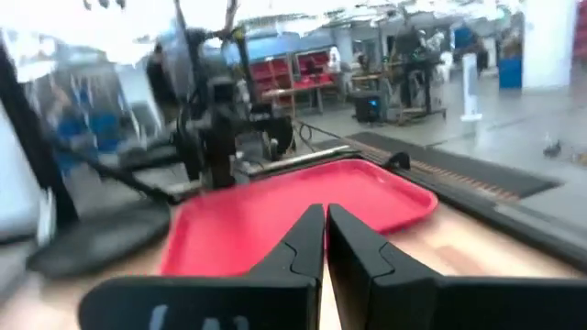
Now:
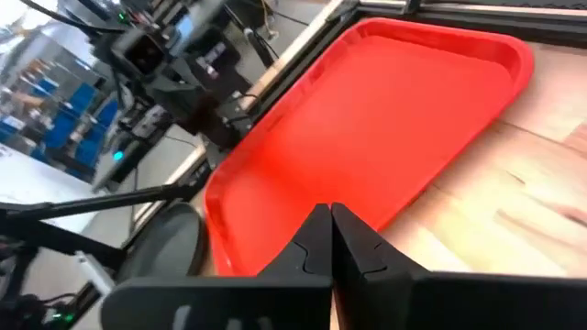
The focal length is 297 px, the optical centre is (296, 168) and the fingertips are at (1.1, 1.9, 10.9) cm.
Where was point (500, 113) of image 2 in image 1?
[408, 222]
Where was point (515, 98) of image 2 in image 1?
[419, 219]
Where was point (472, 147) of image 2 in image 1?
[389, 235]
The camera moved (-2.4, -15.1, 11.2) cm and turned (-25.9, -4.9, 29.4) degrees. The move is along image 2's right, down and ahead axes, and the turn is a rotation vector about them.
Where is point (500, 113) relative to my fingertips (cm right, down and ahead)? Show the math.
In image 1: (408, 222)
Lens distortion: small
Without the rotation = (408, 222) rotated by (25.9, 4.9, -29.4) degrees = (423, 13)
Disparity in y = 13 - 113 = -100 px
Pixels from centre = 13 - 168 = -155 px
Depth = (focal length * move down - pixels from centre * move ahead) / disparity = (297 * (-15.1) - (-155) * 11.2) / (-100) = (-4484.7 - (-1736)) / (-100) = -2748.7 / (-100) = 27.5 cm
Right of the camera ≈ 19.1 cm
Down from the camera ≈ -5.2 cm
From the fingertips = (right, down, depth) - fingertips = (19.1, -5.2, 27.5) - (1.1, 1.9, 10.9) = (18.0, -7.1, 16.6) cm
Between the fingers? no
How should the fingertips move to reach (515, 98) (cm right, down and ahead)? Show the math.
In image 1: (419, 219)
Lens distortion: small
Without the rotation = (419, 219) rotated by (25.9, 4.9, -29.4) degrees = (434, 3)
Disparity in y = 3 - 98 = -95 px
Pixels from centre = 3 - 168 = -165 px
Depth = (focal length * move down - pixels from centre * move ahead) / disparity = (297 * (-15.1) - (-165) * 11.2) / (-95) = (-4484.7 - (-1848)) / (-95) = -2636.7 / (-95) = 27.8 cm
Right of the camera ≈ 20.7 cm
Down from the camera ≈ -6.6 cm
From the fingertips = (right, down, depth) - fingertips = (20.7, -6.6, 27.8) - (1.1, 1.9, 10.9) = (19.6, -8.5, 16.9) cm
Between the fingers? no
